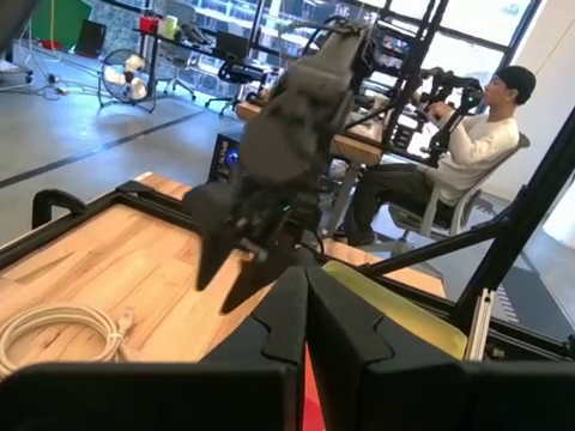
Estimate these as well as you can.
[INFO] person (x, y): (484, 133)
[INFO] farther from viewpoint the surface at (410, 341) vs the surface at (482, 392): surface at (410, 341)
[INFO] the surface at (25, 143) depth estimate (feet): 10
